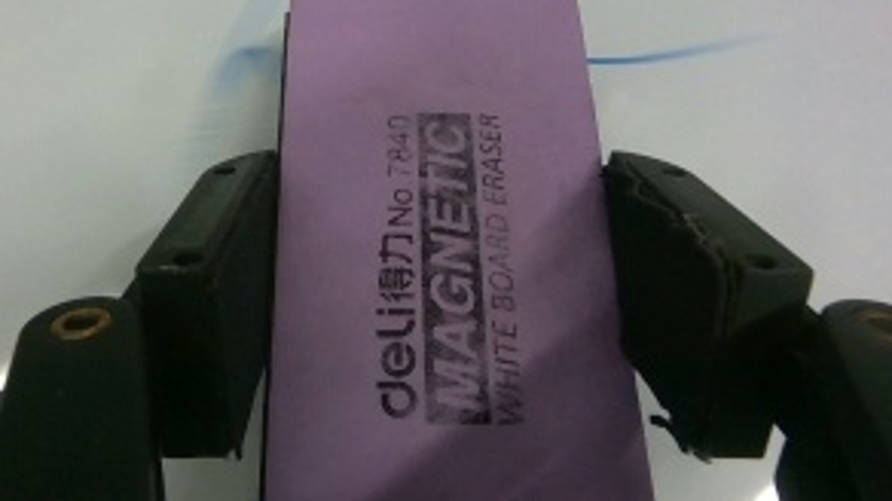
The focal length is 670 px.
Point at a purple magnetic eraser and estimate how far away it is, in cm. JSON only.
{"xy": [456, 432], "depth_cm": 7.7}
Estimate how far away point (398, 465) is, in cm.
7.6
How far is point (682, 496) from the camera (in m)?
0.113
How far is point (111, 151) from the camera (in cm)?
13.5
